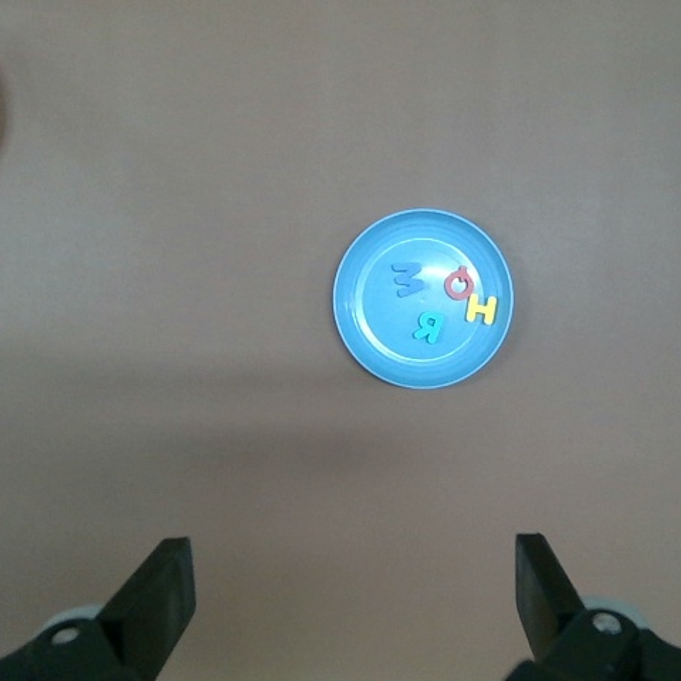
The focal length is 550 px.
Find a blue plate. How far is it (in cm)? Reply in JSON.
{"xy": [424, 294], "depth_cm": 62.1}
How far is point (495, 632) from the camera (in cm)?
65.2
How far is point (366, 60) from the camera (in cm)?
60.9
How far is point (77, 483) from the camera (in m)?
0.664
